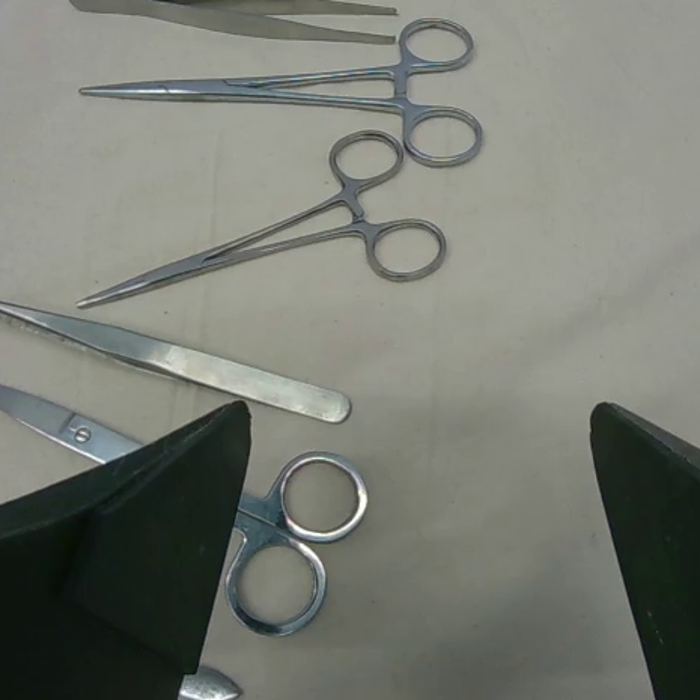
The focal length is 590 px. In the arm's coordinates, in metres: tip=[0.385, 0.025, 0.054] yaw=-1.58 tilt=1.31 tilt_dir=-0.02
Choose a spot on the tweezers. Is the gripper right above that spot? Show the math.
Tweezers: at (136, 350)
Spot straight below the gripper: (416, 459)
Error right in the image: about -0.093 m
Error up in the image: about 0.035 m
Image right, in the arm's axes = (cos(yaw), sin(yaw)) = (cos(-1.58), sin(-1.58)) = (-0.009, -1.000)
Image up, in the arm's axes = (-sin(yaw), cos(yaw)) = (1.000, -0.009)
Move = error right * image right + error up * image up = -0.093 * (-0.009, -1.000) + 0.035 * (1.000, -0.009) = (0.036, 0.093) m
Target = tip + move = (0.385, 0.025) + (0.036, 0.093) = (0.421, 0.118) m
Length of the move = sqrt(0.036^2 + 0.093^2) = 0.100 m
Lined up (within 0.02 m)? 0.100 >= 0.02, so no
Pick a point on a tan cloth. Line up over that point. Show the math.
Tan cloth: at (669, 217)
Spot straight below the gripper: (416, 459)
Error right in the image: about 0.096 m
Error up in the image: about 0.095 m
Image right, in the arm's axes = (cos(yaw), sin(yaw)) = (cos(-1.58), sin(-1.58)) = (-0.009, -1.000)
Image up, in the arm's axes = (-sin(yaw), cos(yaw)) = (1.000, -0.009)
Move = error right * image right + error up * image up = 0.096 * (-0.009, -1.000) + 0.095 * (1.000, -0.009) = (0.094, -0.097) m
Target = tip + move = (0.385, 0.025) + (0.094, -0.097) = (0.479, -0.072) m
Length of the move = sqrt(0.094^2 + (-0.097)^2) = 0.135 m
Already lined up (within 0.02 m)? 0.135 >= 0.02, so no
